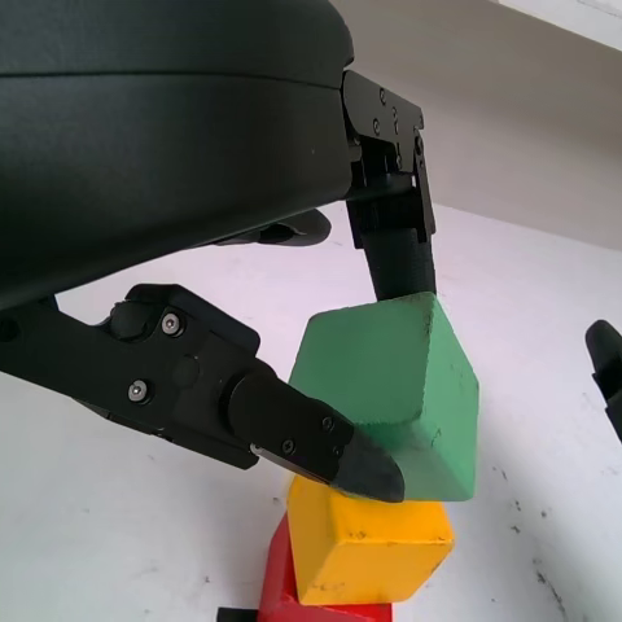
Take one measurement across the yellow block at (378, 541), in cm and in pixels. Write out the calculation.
True span ≈ 5.8 cm
Edges: (292, 541), (452, 541)
Span in pixels = 452 - 292 = 160 px
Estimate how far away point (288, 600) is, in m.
0.186
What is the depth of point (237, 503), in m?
0.256
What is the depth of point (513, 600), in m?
0.266
